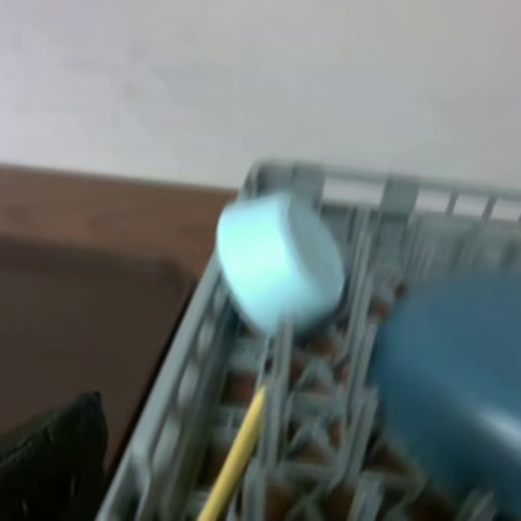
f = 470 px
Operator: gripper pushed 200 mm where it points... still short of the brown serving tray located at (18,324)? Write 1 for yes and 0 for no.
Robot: 1
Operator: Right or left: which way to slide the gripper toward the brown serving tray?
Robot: left
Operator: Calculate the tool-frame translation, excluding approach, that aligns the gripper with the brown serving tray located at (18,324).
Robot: 260 mm left, then 141 mm down
